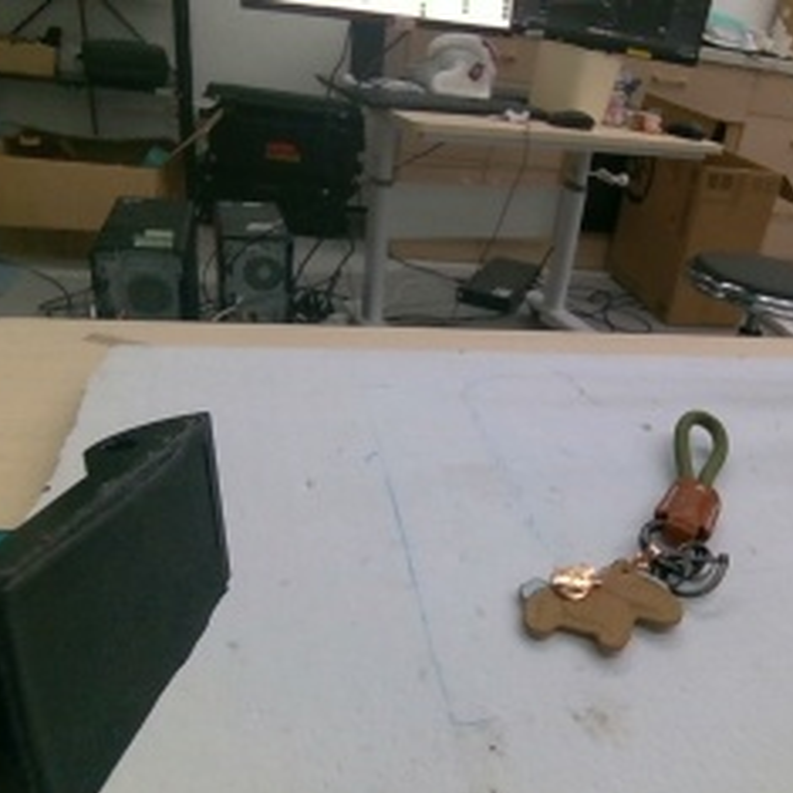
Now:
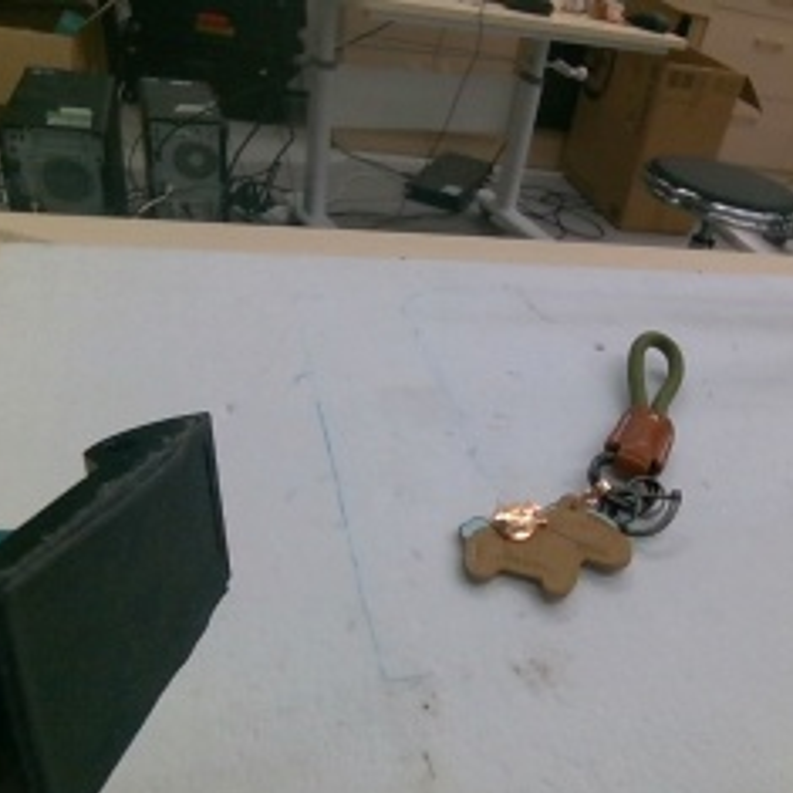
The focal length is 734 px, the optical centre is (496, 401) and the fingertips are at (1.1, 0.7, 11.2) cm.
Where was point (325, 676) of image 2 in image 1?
[399, 718]
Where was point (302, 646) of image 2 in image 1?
[378, 691]
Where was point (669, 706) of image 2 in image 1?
[724, 755]
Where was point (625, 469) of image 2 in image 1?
[674, 536]
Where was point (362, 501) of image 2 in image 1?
[430, 564]
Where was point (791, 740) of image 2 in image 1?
out of view
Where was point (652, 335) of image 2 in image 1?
[696, 414]
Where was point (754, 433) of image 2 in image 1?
out of view
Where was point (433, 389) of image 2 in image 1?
[492, 466]
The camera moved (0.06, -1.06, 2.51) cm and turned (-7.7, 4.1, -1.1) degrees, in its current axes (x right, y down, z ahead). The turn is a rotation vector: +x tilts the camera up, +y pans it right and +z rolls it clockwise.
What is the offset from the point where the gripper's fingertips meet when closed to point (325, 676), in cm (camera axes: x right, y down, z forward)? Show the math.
Match in image 1: (399, 718)
Lens distortion: small
Without the rotation = (399, 718) rotated by (7.7, -4.1, 1.1) degrees = (346, 607)
Disparity in y = 607 - 676 = -69 px
Pixels from centre = 607 - 401 = 206 px
Depth = (focal length · move down - pixels from centre · move ahead) / disparity = (734 · (-1.06) - 206 · 2.51) / (-69) = (-778.04 - 517.06) / (-69) = -1295.1 / (-69) = 18.8 cm
Right of the camera = (x - centre x) · depth / focal length = (325 - 496) · 18.8 / 734 = -4.4 cm
Down from the camera = (y - centre y) · depth / focal length = (676 - 401) · 18.8 / 734 = 7.0 cm
From the fingertips = (right, down, depth) - fingertips = (-4.4, 7.0, 18.8) - (1.1, 0.7, 11.2) = (-5.5, 6.3, 7.6) cm
If I closed now, would that point be between the fingertips? no
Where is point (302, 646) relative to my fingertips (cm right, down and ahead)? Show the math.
Match in image 1: (378, 691)
Lens distortion: small
Without the rotation = (378, 691) rotated by (7.7, -4.1, 1.1) degrees = (325, 583)
Disparity in y = 583 - 646 = -63 px
Pixels from centre = 583 - 401 = 182 px
Depth = (focal length · move down - pixels from centre · move ahead) / disparity = (734 · (-1.06) - 182 · 2.51) / (-63) = (-778.04 - 456.82) / (-63) = -1234.86 / (-63) = 19.6 cm
Right of the camera = (x - centre x) · depth / focal length = (302 - 496) · 19.6 / 734 = -5.2 cm
Down from the camera = (y - centre y) · depth / focal length = (646 - 401) · 19.6 / 734 = 6.5 cm
From the fingertips = (right, down, depth) - fingertips = (-5.2, 6.5, 19.6) - (1.1, 0.7, 11.2) = (-6.3, 5.8, 8.4) cm
If I closed now, would that point be between the fingertips? no
